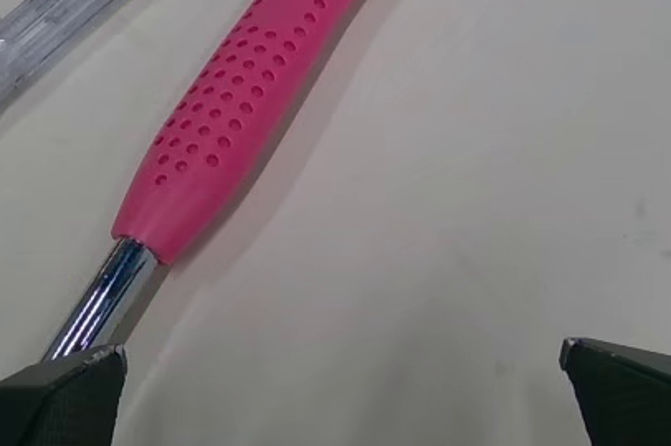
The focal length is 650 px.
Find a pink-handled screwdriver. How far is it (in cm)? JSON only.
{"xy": [210, 141], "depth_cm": 13.5}
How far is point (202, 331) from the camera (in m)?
0.137
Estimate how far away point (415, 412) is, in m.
0.125
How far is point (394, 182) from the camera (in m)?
0.144
